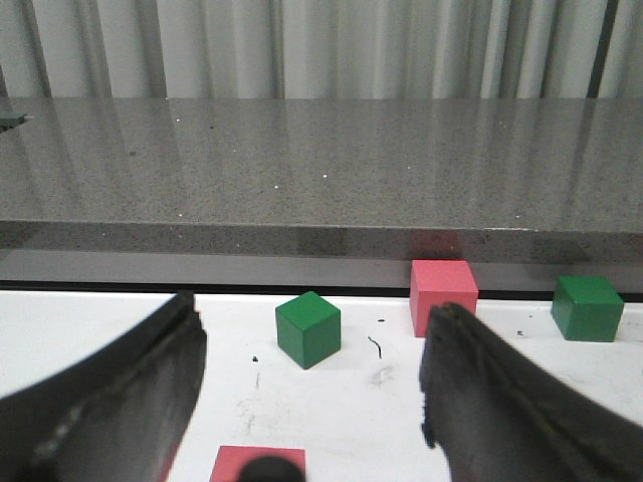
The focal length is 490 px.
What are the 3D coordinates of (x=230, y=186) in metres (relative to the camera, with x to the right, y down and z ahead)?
(-0.123, -0.044, 0.661)

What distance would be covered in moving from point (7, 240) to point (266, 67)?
0.708m

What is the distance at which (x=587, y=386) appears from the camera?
0.461 metres

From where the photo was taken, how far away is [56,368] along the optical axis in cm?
49.7

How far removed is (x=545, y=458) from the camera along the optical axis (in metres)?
0.071

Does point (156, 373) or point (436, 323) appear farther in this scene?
point (436, 323)

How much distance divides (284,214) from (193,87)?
685 millimetres

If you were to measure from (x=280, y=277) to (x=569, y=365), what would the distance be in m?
0.318

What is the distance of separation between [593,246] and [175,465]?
0.466 m

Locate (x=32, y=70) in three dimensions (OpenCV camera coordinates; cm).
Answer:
(-68.6, -35.0, 117.6)

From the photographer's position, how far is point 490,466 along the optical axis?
0.085m

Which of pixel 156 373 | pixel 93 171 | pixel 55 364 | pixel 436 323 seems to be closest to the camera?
pixel 156 373

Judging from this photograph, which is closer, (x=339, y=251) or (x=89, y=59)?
(x=339, y=251)

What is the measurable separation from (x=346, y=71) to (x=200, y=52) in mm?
332

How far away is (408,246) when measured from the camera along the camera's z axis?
55.7 centimetres

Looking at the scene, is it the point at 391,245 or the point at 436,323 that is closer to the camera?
the point at 436,323

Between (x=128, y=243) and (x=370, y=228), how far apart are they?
28.4 cm

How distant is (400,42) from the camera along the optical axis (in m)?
1.085

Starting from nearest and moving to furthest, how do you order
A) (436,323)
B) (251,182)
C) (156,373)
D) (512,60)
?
(156,373) → (436,323) → (251,182) → (512,60)

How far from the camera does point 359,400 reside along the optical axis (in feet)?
1.478

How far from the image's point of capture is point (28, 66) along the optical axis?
1.168 m

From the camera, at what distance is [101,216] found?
23.01 inches

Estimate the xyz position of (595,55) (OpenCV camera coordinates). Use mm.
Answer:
(585, -349, 1065)
